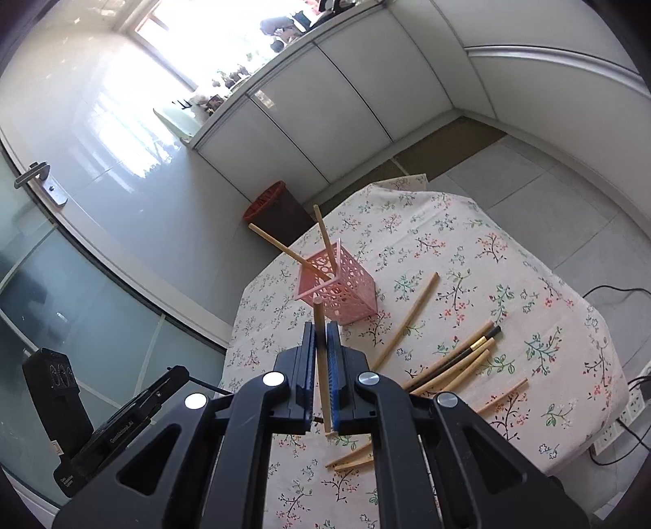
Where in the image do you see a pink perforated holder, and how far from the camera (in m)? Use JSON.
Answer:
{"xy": [338, 287], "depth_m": 0.318}

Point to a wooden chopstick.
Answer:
[320, 346]

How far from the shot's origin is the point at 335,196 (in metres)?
1.315

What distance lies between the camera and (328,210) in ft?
4.179

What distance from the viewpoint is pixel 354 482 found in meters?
0.213

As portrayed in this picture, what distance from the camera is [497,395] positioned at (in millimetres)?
182

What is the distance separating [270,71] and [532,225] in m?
1.168

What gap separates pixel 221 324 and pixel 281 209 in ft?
1.978

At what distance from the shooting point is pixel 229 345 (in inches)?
23.24

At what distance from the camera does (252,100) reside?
37.21 inches

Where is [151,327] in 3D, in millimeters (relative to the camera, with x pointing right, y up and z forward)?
(-391, -134, 467)

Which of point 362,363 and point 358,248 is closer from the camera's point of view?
point 362,363

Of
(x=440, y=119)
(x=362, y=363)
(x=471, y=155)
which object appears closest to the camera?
(x=362, y=363)

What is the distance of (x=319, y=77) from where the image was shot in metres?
0.890

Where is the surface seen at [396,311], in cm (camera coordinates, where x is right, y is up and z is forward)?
(10.5, -5.9, 33.9)

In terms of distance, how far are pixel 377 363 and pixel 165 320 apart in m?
0.490

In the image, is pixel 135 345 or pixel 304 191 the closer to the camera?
pixel 135 345

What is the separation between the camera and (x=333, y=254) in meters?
0.342

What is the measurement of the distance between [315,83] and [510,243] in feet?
3.501
